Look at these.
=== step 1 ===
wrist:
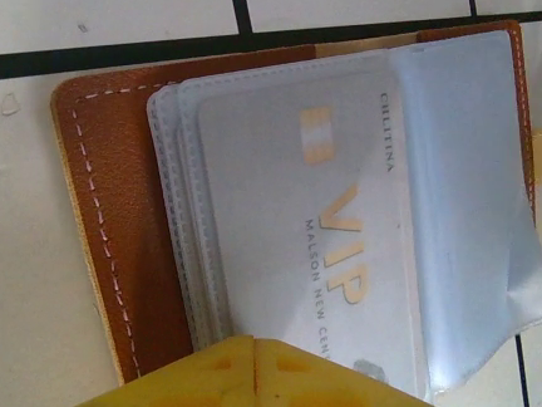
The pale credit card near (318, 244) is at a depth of 0.10 m.
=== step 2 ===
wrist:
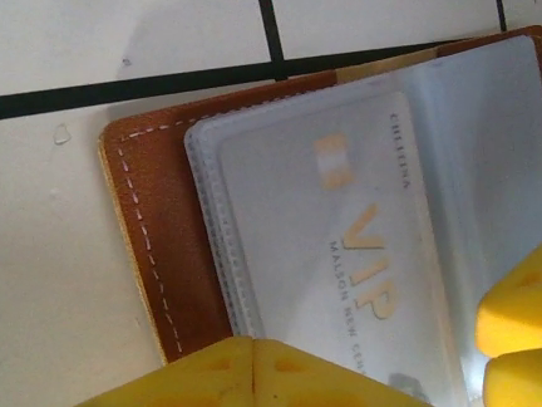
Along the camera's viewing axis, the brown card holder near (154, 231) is 0.09 m out.
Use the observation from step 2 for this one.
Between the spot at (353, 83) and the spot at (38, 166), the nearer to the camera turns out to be the spot at (38, 166).
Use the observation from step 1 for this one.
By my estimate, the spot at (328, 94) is 0.10 m from the camera.
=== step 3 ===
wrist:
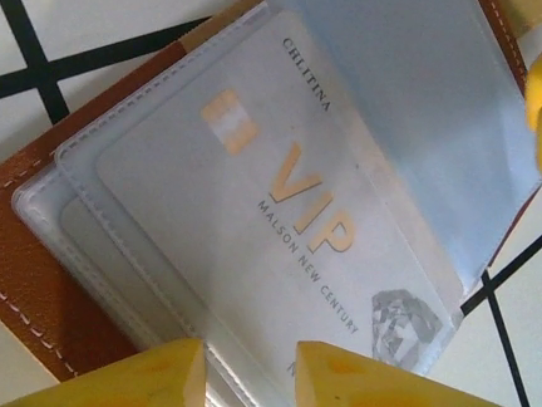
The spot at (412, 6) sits 0.13 m from the camera.
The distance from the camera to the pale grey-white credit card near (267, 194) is 0.10 m.
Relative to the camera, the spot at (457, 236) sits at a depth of 0.14 m.
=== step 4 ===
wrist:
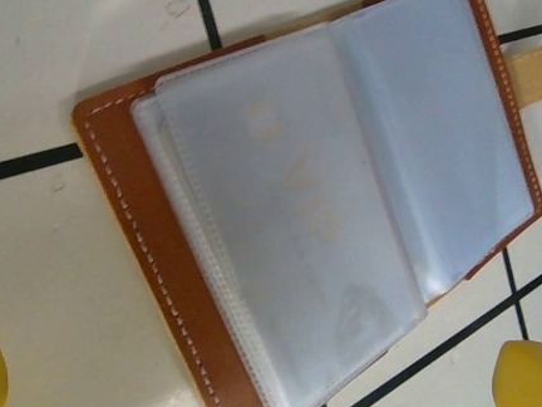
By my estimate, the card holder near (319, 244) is 0.14 m from the camera.
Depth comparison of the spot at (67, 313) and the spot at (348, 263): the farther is the spot at (348, 263).
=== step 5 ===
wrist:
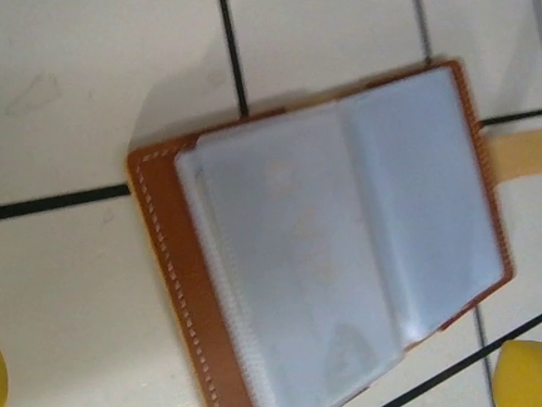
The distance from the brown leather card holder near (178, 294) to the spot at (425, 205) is 0.11 m.
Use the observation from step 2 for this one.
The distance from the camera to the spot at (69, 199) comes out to 0.09 m.
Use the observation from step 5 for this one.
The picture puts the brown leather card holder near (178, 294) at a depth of 0.15 m.
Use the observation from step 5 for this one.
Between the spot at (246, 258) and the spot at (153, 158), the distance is 0.04 m.
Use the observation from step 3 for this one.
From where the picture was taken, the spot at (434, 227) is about 0.13 m away.
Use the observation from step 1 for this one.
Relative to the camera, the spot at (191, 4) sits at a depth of 0.10 m.
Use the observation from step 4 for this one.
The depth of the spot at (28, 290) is 0.11 m.
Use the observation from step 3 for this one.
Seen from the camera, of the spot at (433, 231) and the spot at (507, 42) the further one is the spot at (507, 42).
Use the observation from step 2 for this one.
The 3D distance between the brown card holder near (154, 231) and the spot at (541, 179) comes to 0.12 m.
